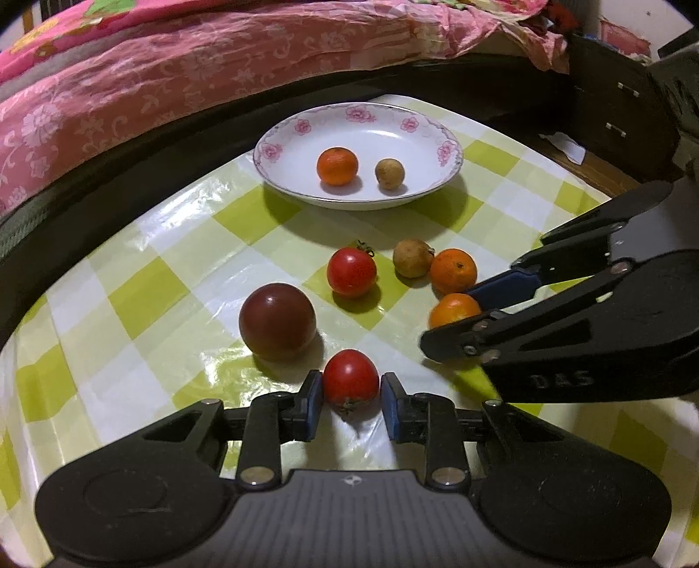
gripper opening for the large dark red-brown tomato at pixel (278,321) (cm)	4
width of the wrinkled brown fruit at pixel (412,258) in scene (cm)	3
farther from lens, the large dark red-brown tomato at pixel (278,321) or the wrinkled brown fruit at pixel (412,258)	wrinkled brown fruit
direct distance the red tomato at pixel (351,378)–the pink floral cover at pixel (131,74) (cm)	31
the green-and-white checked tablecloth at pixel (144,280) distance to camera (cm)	22
